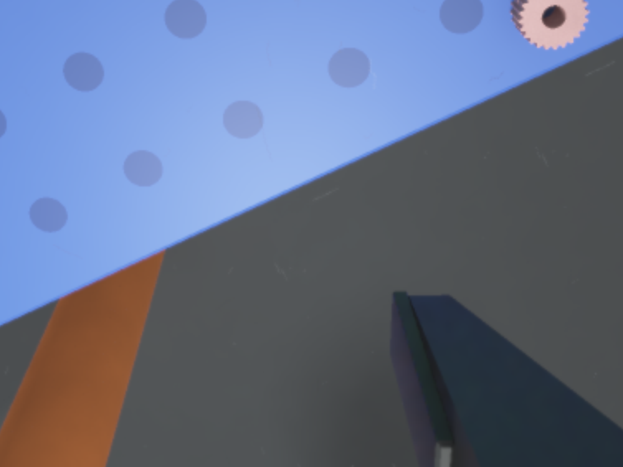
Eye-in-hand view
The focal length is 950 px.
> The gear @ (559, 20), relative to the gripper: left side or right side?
right
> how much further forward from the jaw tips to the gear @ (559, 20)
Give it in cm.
24.1 centimeters
